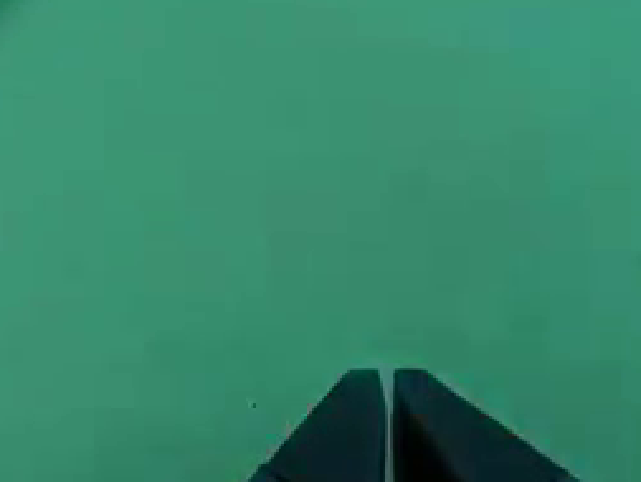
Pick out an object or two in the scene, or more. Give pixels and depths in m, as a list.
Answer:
- tilted green sheet (586, 107): 0.127 m

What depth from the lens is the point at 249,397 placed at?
120 millimetres

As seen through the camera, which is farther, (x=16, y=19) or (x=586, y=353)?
(x=16, y=19)

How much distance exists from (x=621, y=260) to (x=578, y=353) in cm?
1.5

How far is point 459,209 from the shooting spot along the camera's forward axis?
125mm

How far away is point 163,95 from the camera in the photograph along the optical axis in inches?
5.28

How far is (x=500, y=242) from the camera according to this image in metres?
0.123

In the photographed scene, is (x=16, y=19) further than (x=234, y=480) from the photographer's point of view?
Yes

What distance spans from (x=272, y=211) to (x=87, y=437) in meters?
0.044

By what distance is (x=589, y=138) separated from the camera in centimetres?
12.6

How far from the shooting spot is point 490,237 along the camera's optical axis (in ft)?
0.404

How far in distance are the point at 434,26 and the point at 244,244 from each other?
47mm

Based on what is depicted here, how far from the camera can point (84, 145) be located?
0.436ft

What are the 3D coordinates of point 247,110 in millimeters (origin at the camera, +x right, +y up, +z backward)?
(-12, 21, -132)

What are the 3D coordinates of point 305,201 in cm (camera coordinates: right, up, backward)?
(-0.2, 0.6, -12.7)

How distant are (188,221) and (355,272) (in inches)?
1.08

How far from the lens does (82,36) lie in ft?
0.454
